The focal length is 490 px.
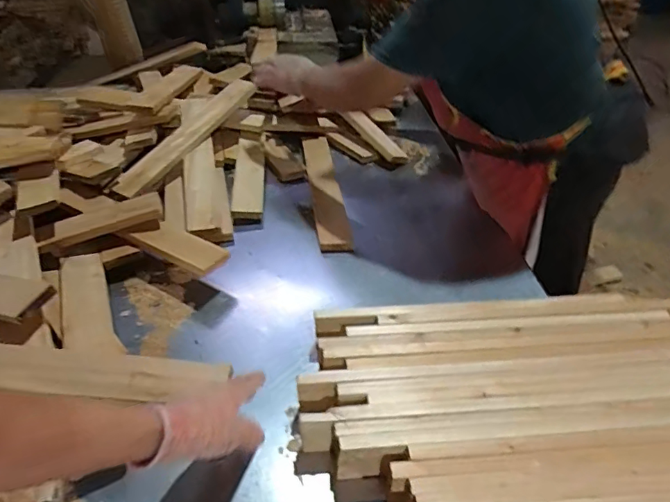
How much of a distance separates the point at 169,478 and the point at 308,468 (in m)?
0.17

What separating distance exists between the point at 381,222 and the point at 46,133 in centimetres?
77.0

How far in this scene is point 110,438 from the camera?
406mm

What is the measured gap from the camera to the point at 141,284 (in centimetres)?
88.3

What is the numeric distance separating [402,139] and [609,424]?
97.8 cm

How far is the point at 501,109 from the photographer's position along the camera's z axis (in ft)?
3.64

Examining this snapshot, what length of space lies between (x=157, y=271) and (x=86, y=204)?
0.23m

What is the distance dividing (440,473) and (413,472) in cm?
3.0

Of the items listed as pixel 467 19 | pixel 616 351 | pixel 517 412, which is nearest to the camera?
pixel 517 412

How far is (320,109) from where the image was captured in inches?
51.59

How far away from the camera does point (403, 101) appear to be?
1581 mm

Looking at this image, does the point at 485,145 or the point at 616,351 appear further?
the point at 485,145

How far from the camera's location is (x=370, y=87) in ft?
3.11

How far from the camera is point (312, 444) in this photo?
63.9cm

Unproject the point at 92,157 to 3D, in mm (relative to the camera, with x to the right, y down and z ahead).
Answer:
(-540, -209, 1091)

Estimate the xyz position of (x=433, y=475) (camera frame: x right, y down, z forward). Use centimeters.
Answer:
(11.1, 25.3, 55.0)

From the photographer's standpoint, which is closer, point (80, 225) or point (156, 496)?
point (156, 496)

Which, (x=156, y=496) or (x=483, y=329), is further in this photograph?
(x=483, y=329)

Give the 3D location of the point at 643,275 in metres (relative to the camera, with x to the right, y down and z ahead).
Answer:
(1.261, 0.101, 2.001)

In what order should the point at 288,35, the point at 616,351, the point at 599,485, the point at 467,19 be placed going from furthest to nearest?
the point at 288,35, the point at 467,19, the point at 616,351, the point at 599,485

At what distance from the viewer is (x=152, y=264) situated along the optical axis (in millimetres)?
907

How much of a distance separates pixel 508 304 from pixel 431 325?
5.42 inches

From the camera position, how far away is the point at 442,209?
1.15 m
